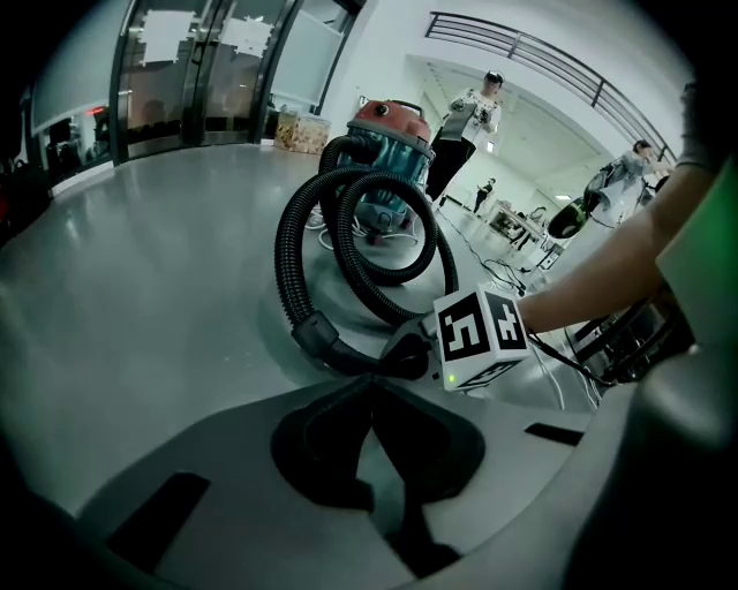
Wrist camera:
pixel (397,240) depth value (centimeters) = 66.3
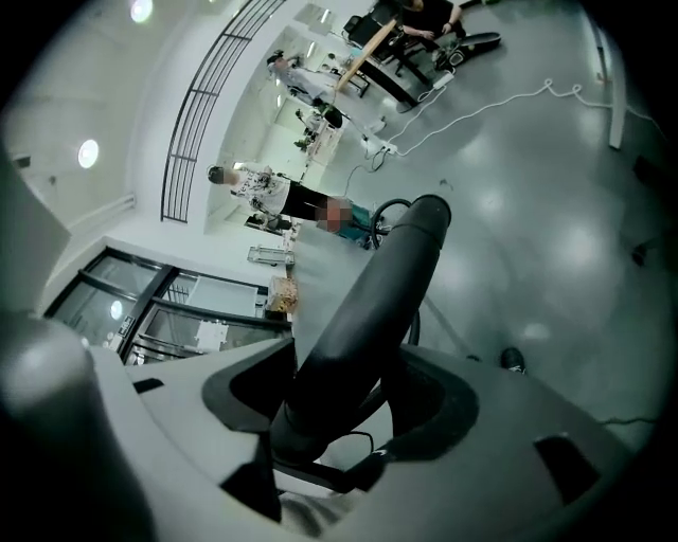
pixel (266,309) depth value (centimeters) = 294.3
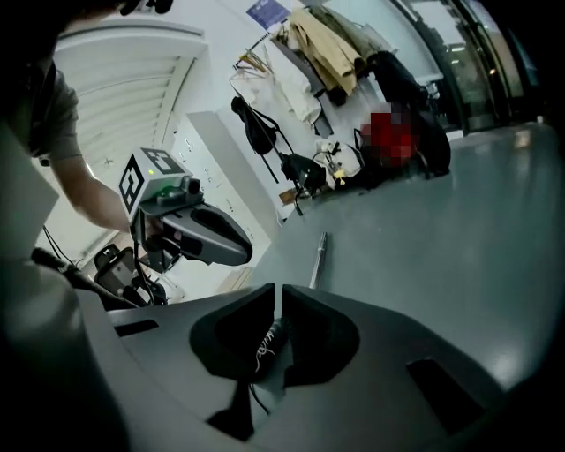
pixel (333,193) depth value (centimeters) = 122.7
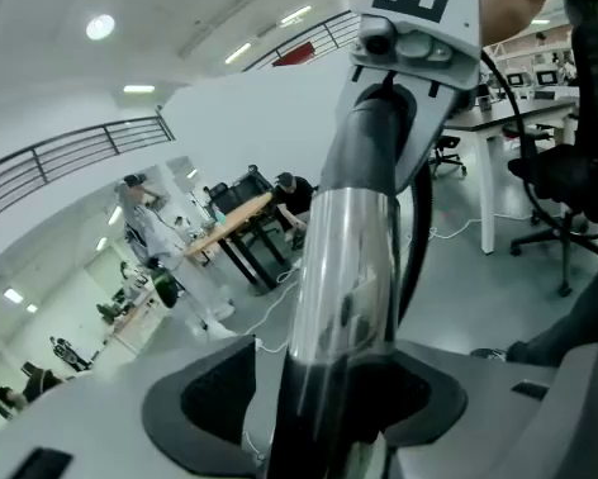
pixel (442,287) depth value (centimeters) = 93.5
